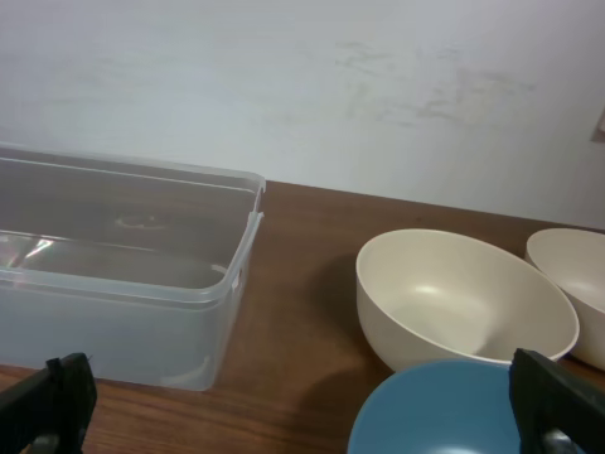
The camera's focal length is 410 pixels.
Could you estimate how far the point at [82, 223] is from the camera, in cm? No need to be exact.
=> 42 cm from the camera.
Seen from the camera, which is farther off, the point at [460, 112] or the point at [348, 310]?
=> Probably the point at [460, 112].
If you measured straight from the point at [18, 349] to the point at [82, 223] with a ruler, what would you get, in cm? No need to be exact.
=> About 18 cm.
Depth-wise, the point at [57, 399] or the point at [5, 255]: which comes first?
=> The point at [57, 399] is nearer.
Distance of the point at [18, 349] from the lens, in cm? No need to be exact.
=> About 28 cm.
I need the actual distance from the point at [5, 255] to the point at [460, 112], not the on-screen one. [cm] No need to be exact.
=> Best guess: 59 cm.
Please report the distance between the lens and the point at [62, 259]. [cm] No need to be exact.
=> It's 40 cm away.
